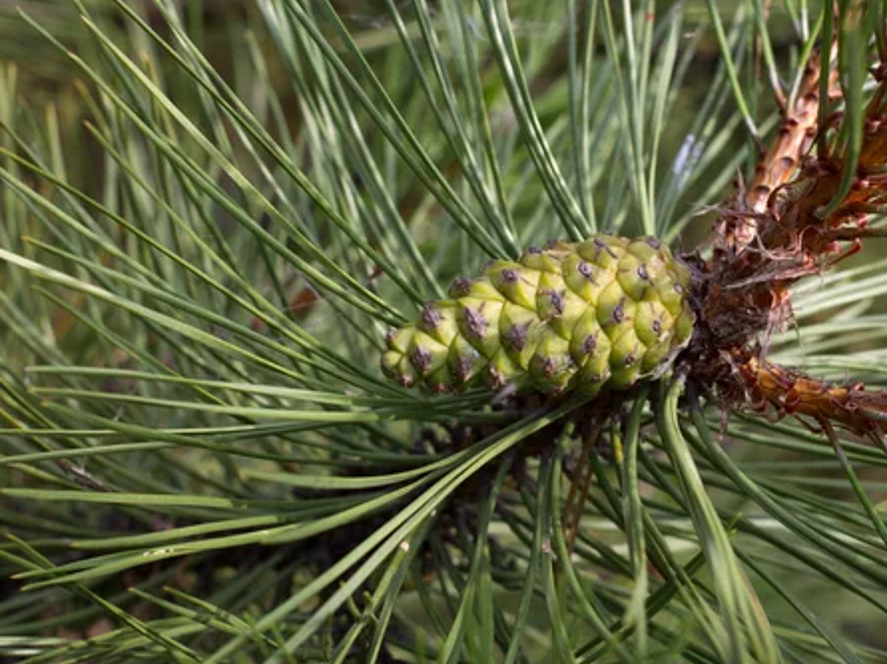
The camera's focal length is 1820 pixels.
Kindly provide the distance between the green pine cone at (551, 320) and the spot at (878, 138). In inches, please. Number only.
2.5
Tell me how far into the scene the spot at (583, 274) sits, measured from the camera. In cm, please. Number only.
31.2
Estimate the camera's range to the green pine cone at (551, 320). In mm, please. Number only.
309
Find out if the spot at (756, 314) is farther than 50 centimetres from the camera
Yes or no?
no
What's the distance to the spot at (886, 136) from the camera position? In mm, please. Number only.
300
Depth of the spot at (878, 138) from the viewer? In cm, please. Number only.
30.0
